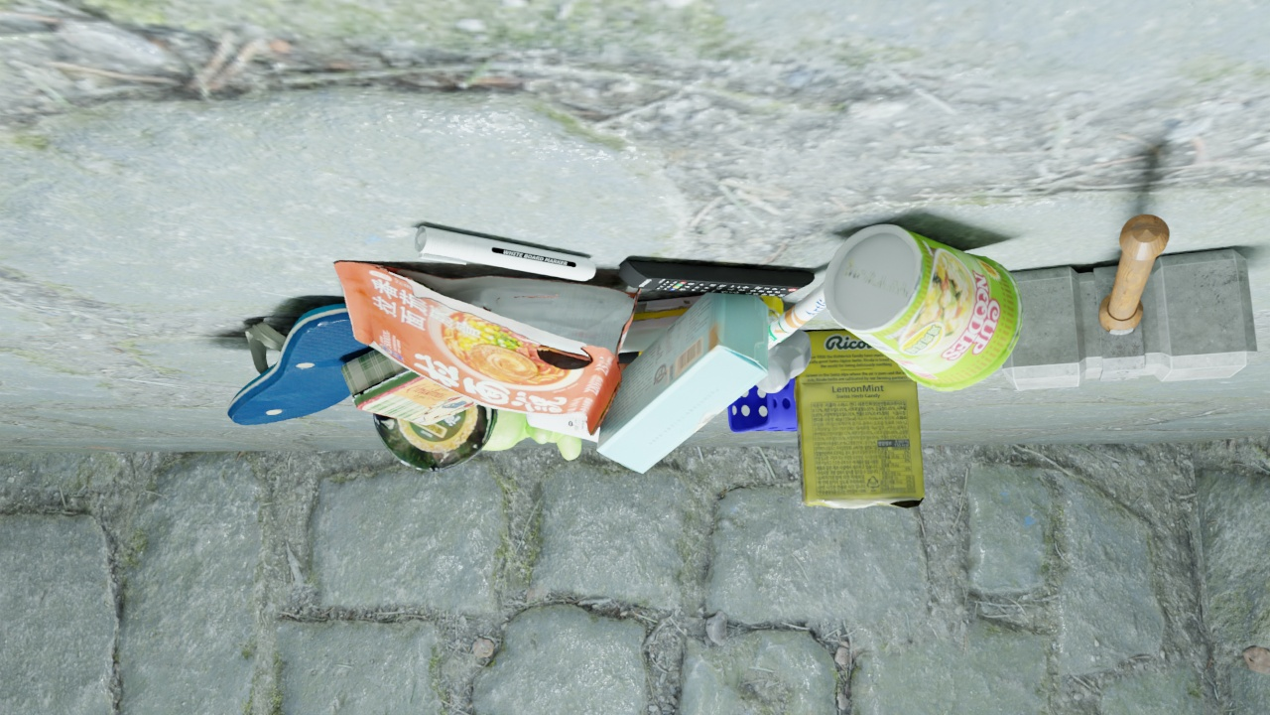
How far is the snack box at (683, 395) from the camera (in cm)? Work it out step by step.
Edge pixels: (604, 456), (766, 305)
Actual span parallel to the image plane: about 18.0 cm
Span in the image = sqrt((766 - 604)^2 + (456 - 305)^2) = 221 px
Focal length: about 910 px
Depth = focal length * actual span / span in the image = 910 * 18.0 / 221 = 74.1 cm
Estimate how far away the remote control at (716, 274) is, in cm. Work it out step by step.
Edge pixels: (619, 275), (814, 279)
Actual span parallel to the image plane: about 14.4 cm
Span in the image = sqrt((814 - 619)^2 + (279 - 275)^2) = 195 px
Depth = focal length * actual span / span in the image = 910 * 14.4 / 195 = 67.2 cm
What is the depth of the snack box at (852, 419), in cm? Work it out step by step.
Edge pixels: (843, 330), (843, 508)
Actual span parallel to the image plane: about 17.8 cm
Span in the image = 508 - 330 = 178 px
Depth = focal length * actual span / span in the image = 910 * 17.8 / 178 = 91.0 cm
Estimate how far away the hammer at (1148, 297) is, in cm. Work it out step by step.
Edge pixels: (1003, 366), (1255, 350)
Actual span parallel to the image plane: about 16.2 cm
Span in the image = sqrt((1255 - 1003)^2 + (366 - 350)^2) = 253 px
Depth = focal length * actual span / span in the image = 910 * 16.2 / 253 = 58.3 cm
